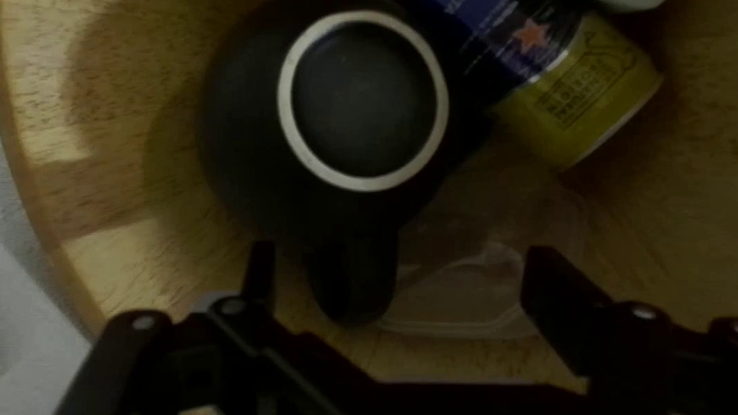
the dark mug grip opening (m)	0.09
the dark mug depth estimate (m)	0.17
